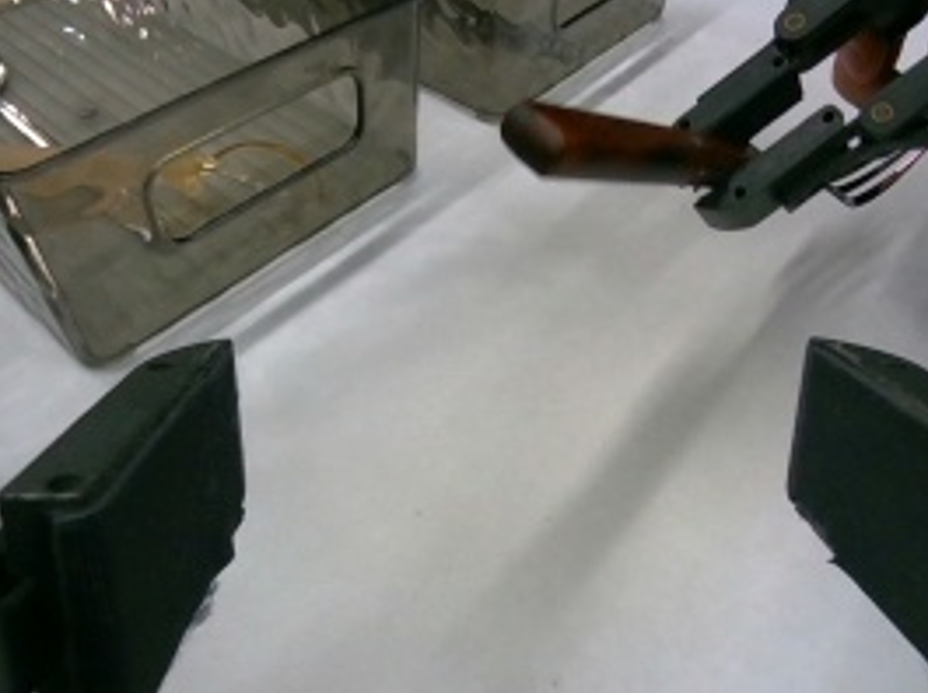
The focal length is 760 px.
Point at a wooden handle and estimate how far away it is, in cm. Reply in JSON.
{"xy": [576, 145], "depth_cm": 15.1}
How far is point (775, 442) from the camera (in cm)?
23.1
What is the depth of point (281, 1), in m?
0.316
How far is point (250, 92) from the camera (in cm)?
22.1
